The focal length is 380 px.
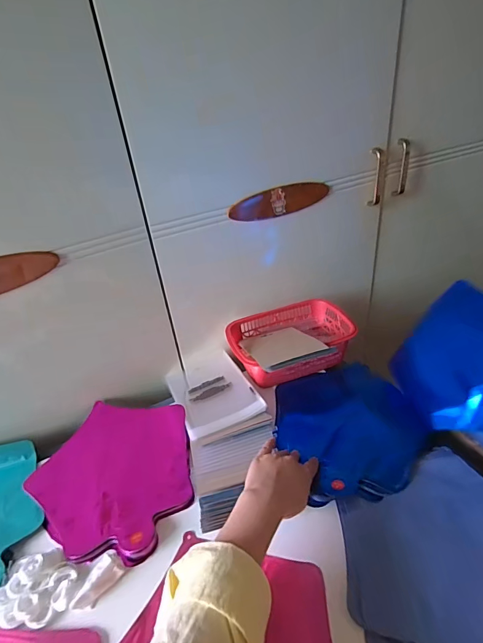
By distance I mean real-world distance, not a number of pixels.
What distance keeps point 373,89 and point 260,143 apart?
0.213 metres

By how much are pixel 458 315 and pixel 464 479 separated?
234 mm

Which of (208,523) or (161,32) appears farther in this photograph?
(161,32)

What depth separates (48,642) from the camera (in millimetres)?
392

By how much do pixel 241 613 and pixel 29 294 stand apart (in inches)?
30.81

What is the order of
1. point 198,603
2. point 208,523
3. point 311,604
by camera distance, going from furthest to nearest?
point 208,523 > point 311,604 > point 198,603

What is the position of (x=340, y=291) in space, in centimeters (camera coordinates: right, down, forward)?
(22.5, -6.9, 86.6)

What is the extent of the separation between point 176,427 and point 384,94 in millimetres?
664

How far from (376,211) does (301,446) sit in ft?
1.634

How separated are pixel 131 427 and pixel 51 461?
0.126m

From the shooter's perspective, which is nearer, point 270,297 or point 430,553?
point 430,553

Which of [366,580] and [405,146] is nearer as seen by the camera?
[366,580]

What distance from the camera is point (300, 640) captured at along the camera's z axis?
14.83 inches

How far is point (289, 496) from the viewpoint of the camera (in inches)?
16.71

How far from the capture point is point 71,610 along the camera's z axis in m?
0.412

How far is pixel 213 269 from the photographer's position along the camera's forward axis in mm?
754

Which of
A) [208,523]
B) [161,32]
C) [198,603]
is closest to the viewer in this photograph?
[198,603]

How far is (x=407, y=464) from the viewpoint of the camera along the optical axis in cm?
51.8

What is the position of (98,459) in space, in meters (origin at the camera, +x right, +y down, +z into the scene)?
(-0.213, 0.206, 0.565)

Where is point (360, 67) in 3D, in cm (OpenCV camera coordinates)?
(20.1, -43.1, 64.2)

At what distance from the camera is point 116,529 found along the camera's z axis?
0.476m

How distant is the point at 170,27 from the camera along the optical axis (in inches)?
25.32

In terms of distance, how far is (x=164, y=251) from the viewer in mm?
716
